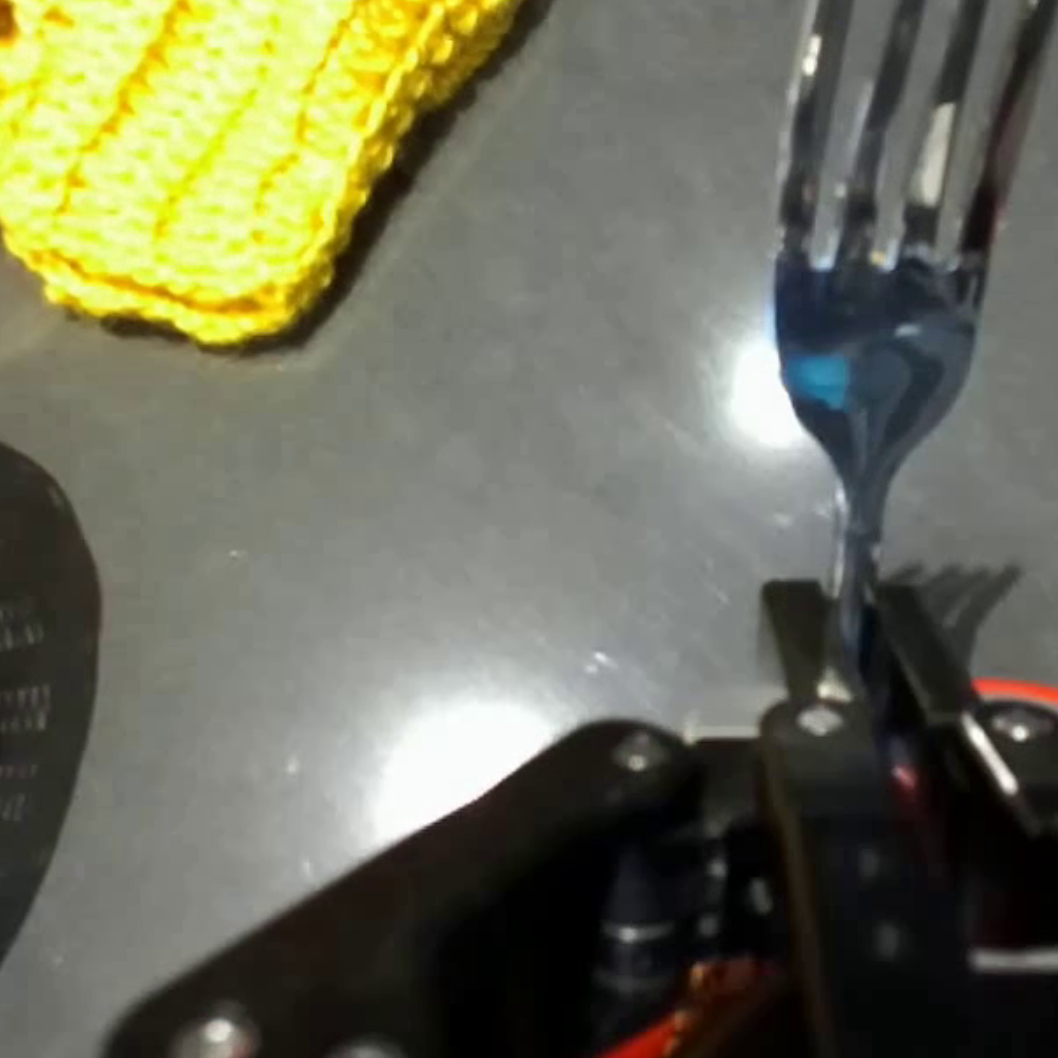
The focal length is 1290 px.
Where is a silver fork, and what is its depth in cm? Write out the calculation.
Position in the image: (872, 308)
Endpoints: (777, 258), (978, 308)
Size in pixels = √((978 - 777)² + (308 - 258)²) = 207 px
Real size ≈ 2.4 cm
Distance from the camera = focal length × real size / size in pixels = 1290 × 2.4 / 207 = 15.0 cm
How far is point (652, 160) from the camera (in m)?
0.302
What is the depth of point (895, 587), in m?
0.163
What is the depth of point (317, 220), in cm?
27.8
